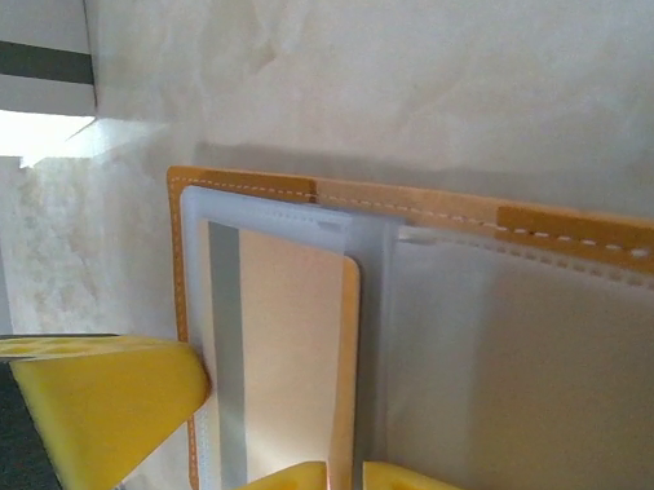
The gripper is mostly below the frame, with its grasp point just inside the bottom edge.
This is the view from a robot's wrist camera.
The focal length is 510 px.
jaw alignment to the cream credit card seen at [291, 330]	1cm to the left, 2cm up.
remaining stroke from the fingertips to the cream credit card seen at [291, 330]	3cm.
